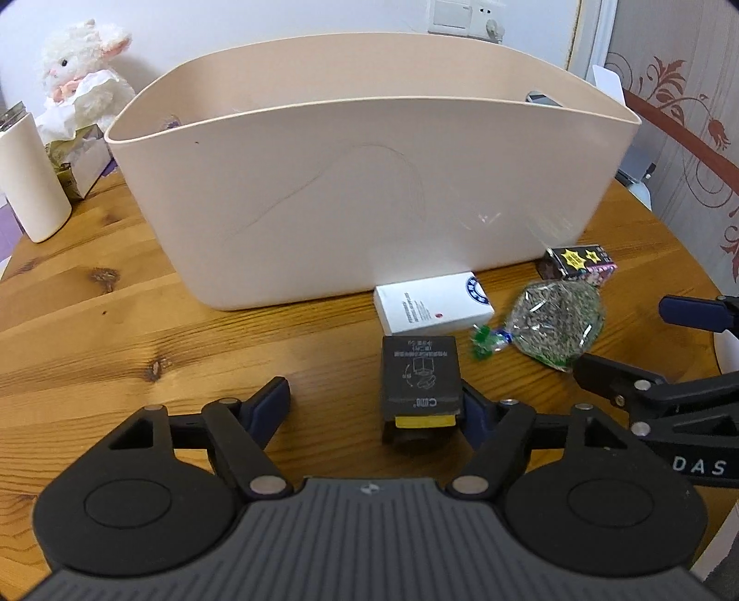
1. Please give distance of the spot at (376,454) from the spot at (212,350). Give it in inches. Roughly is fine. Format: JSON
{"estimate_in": 4}
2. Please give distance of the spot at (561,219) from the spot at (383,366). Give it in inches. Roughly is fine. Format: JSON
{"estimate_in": 5}
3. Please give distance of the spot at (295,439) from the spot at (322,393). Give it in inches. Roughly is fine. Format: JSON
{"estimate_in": 1}
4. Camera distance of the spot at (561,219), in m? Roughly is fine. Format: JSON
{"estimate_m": 0.18}
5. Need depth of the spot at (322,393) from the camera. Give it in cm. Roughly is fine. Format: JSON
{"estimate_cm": 16}
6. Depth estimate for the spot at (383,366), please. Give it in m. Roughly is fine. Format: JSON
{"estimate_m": 0.14}
